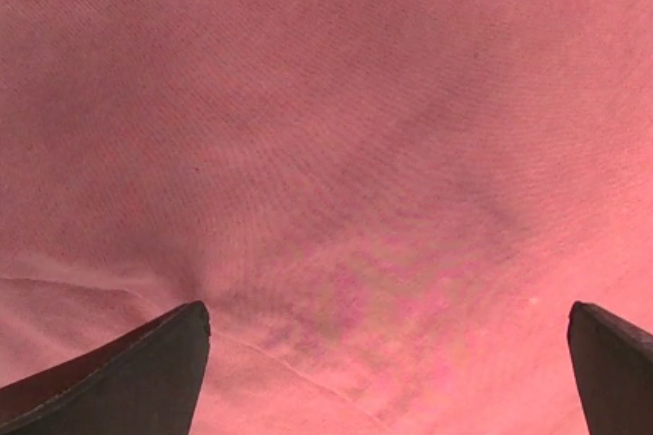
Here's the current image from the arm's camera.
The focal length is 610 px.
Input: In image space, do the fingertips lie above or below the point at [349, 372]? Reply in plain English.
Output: The fingertips appear above the point at [349, 372] in the shot.
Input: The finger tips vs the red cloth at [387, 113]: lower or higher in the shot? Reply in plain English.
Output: In the shot, the finger tips appear lower than the red cloth at [387, 113].
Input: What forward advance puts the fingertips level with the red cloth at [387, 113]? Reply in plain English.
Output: The red cloth at [387, 113] lies ahead of the gripper tips, along the gripper axis, by 36 millimetres.
